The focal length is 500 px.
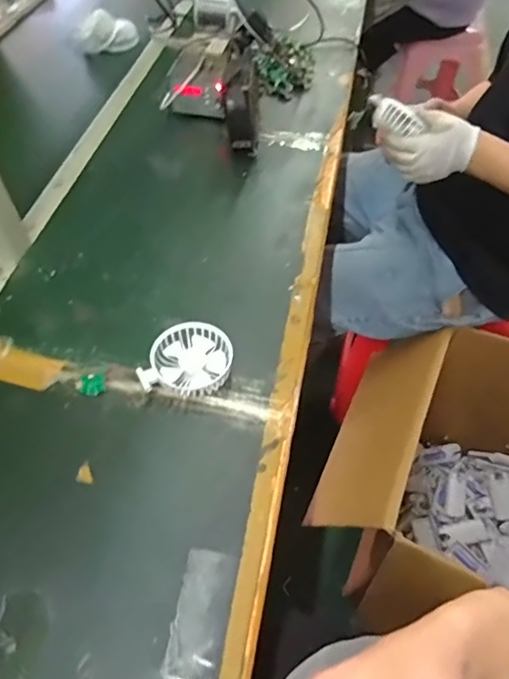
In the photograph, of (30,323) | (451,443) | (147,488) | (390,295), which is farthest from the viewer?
(451,443)

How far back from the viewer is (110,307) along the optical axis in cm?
63.6

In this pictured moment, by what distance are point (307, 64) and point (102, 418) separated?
78.5 cm

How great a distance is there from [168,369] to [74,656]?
274mm

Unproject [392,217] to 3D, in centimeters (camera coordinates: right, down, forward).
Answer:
(25.2, -22.4, 90.6)

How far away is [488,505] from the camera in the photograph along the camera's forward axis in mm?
1013

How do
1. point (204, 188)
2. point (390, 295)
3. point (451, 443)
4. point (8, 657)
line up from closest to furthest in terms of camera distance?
point (8, 657), point (204, 188), point (390, 295), point (451, 443)

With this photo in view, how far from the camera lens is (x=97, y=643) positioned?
42.8 centimetres

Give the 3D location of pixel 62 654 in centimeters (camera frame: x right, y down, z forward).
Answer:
(-16.0, 26.2, 41.7)

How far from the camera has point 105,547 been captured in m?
0.481

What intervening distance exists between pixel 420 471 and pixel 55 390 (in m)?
0.873

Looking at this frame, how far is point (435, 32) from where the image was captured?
166.3 cm

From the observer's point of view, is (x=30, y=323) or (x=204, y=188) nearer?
(x=30, y=323)

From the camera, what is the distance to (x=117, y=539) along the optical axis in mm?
489

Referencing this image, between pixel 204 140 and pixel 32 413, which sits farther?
pixel 204 140

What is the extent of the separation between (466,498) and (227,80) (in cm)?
92.1

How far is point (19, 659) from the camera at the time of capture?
0.415 metres

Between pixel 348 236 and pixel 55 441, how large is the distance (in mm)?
711

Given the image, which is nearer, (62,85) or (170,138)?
(170,138)

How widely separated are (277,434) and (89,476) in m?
0.197

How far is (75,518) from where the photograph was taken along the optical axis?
0.493m

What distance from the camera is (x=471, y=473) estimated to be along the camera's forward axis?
1066mm

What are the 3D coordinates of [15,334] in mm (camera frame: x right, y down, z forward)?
(-289, -7, 604)
